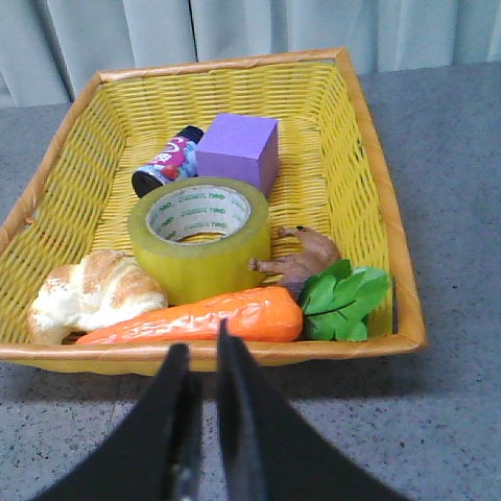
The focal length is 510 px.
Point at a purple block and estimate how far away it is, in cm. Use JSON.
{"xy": [238, 148], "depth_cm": 44.7}
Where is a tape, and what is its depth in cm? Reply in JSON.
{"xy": [187, 211], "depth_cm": 44.2}
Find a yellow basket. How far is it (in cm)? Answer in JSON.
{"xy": [333, 188], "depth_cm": 45.5}
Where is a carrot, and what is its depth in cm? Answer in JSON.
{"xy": [261, 313], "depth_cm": 30.0}
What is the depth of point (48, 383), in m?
0.359
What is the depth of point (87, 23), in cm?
68.2
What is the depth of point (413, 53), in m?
0.666
